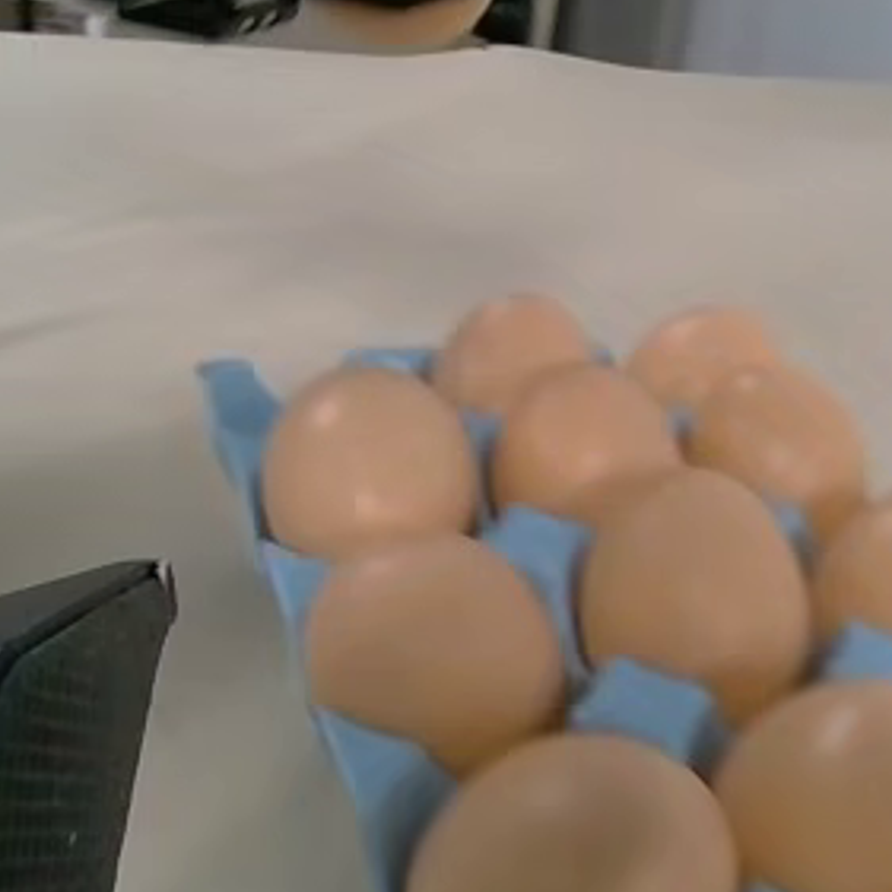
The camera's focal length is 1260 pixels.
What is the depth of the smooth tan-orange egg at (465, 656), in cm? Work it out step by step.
Real size ≈ 4.3 cm
Edge pixels: (326, 585), (560, 705)
Size in pixels = √((560 - 326)² + (705 - 585)²) = 263 px
Distance from the camera = focal length · real size / size in pixels = 1260 · 4.3 / 263 = 20.6 cm
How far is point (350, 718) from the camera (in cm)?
19.7
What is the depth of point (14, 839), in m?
0.072
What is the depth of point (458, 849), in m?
0.173
